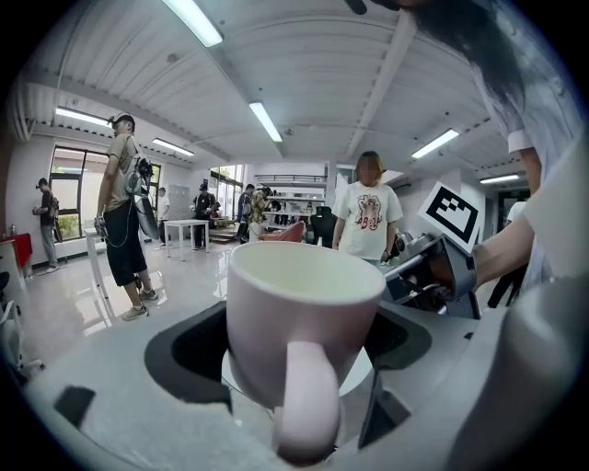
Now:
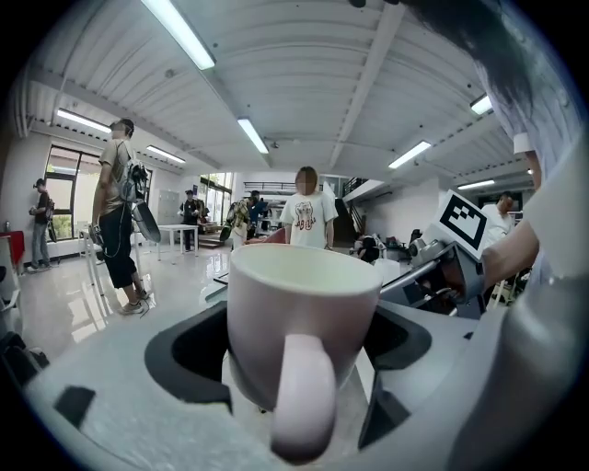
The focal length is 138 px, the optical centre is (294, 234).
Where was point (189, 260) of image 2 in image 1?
[199, 257]
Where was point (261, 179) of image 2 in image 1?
[273, 172]
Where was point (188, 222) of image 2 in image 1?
[198, 217]
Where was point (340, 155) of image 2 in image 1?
[359, 143]
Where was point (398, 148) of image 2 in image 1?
[421, 137]
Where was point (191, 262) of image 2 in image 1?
[202, 258]
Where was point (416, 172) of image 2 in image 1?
[437, 163]
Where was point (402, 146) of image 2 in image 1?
[427, 135]
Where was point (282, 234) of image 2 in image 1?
[300, 228]
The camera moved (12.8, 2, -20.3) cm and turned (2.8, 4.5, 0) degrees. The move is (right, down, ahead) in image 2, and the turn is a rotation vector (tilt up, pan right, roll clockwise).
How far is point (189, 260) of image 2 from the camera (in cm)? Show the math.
Match in image 1: (199, 257)
Lens distortion: too large to triangulate
Depth by eye ≈ 259.7 cm
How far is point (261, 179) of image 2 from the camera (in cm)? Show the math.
Match in image 1: (273, 172)
Lens distortion: small
With the camera's turn undone = (273, 172) rotated by (-2.8, -4.5, 0) degrees = (262, 179)
Disparity in x = 262 − 261 = 1 px, too small to triangulate
Depth by eye ≈ 510.7 cm
